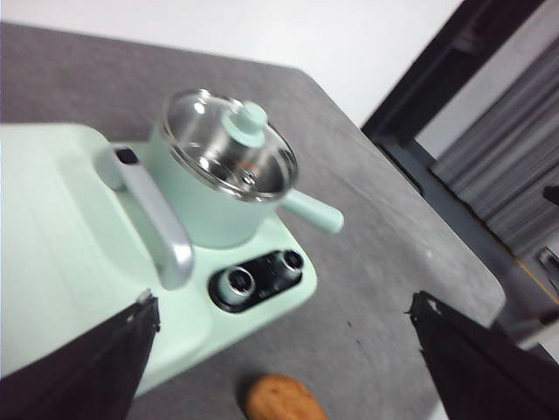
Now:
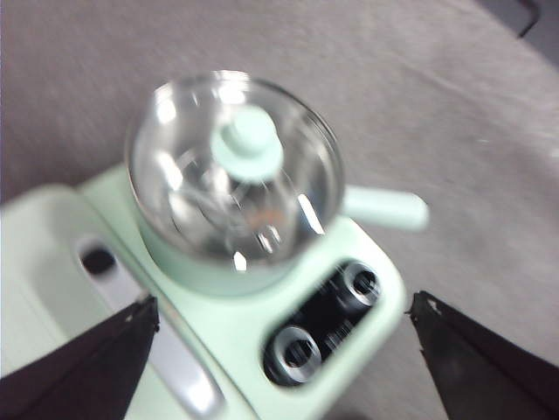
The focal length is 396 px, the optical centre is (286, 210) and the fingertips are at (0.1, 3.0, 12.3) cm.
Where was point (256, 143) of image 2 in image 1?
[256, 121]
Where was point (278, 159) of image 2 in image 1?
[262, 142]
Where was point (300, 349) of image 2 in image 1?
[243, 280]
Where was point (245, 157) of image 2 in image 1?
[243, 132]
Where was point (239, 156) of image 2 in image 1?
[239, 129]
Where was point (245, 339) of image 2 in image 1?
[198, 270]
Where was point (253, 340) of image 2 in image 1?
[204, 272]
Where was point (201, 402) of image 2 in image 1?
[181, 254]
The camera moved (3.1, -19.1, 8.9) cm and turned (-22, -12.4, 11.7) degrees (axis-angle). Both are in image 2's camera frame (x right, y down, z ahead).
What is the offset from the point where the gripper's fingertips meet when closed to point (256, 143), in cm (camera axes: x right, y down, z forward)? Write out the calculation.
Same point in image 1: (256, 121)
Lens distortion: small
Without the rotation = (256, 121) rotated by (22, 12.4, -11.7) degrees = (307, -63)
Shift in y = -63 - 143 = -206 px
Pixels from centre = -63 - 210 = -273 px
Depth = (focal length * move down - pixels from centre * move ahead) / shift = (396 * (-19.1) - (-273) * 8.9) / (-206) = (-7563.6 - (-2429.7)) / (-206) = -5133.9 / (-206) = 24.9 cm
Right of the camera = (x - centre x) * depth / focal length = (256 - 286) * 24.9 / 396 = -1.9 cm
Down from the camera = (y - centre y) * depth / focal length = (143 - 210) * 24.9 / 396 = -4.2 cm
From the fingertips = (right, down, depth) - fingertips = (-1.9, -4.2, 24.9) - (0.1, 3.0, 12.3) = (-2.0, -7.2, 12.6) cm
Between the fingers? no
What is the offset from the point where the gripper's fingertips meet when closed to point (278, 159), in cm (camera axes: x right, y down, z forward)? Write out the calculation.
Same point in image 1: (262, 142)
Lens distortion: small
Without the rotation = (262, 142) rotated by (22, 12.4, -11.7) degrees = (319, -37)
Shift in y = -37 - 159 = -196 px
Pixels from centre = -37 - 210 = -247 px
Depth = (focal length * move down - pixels from centre * move ahead) / shift = (396 * (-19.1) - (-247) * 8.9) / (-196) = (-7563.6 - (-2198.3)) / (-196) = -5365.3 / (-196) = 27.4 cm
Right of the camera = (x - centre x) * depth / focal length = (278 - 286) * 27.4 / 396 = -0.6 cm
Down from the camera = (y - centre y) * depth / focal length = (159 - 210) * 27.4 / 396 = -3.5 cm
From the fingertips = (right, down, depth) - fingertips = (-0.6, -3.5, 27.4) - (0.1, 3.0, 12.3) = (-0.7, -6.5, 15.1) cm
Between the fingers? no
